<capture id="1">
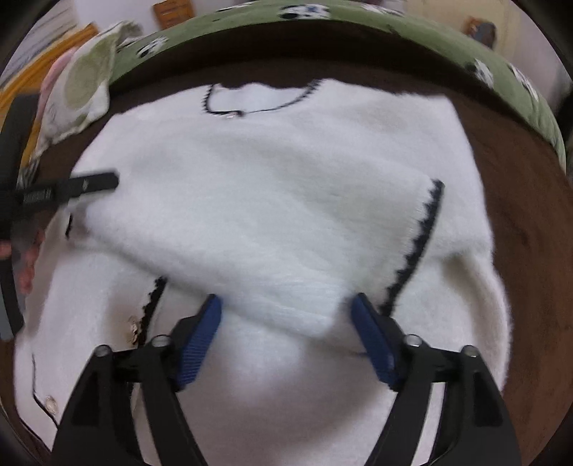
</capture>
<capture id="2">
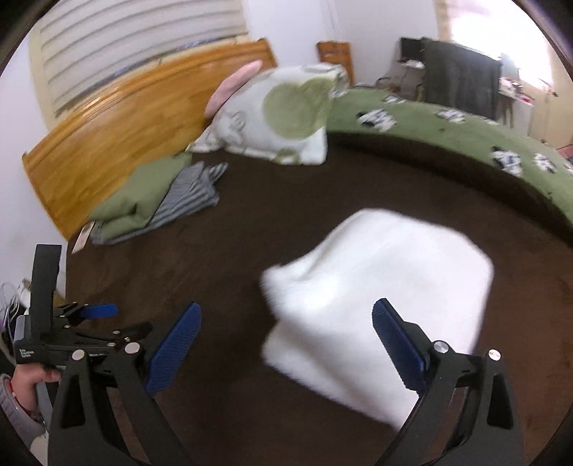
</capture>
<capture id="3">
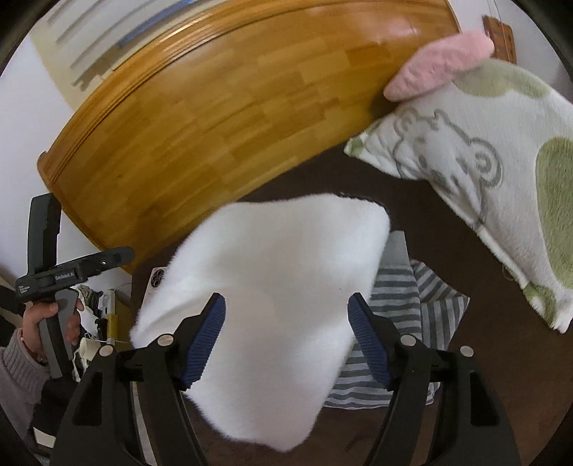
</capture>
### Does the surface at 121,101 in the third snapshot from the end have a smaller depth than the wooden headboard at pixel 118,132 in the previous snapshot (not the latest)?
Yes

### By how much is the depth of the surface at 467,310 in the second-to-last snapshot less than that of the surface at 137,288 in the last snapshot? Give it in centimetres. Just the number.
29.3

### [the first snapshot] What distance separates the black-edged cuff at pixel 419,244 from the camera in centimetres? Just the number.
9.8

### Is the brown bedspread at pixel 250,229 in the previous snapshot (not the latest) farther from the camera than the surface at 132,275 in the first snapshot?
Yes

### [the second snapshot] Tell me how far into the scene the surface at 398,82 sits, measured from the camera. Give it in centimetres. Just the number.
138.3

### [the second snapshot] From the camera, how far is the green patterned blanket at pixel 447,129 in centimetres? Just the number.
42.4

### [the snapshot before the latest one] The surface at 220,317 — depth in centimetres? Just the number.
28.9

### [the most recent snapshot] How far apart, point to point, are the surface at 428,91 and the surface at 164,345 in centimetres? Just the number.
54.7

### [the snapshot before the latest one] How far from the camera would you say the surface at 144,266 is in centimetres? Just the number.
38.8

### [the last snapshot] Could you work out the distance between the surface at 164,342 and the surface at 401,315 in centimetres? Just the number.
26.7

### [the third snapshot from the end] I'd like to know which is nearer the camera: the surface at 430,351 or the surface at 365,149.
surface at 430,351

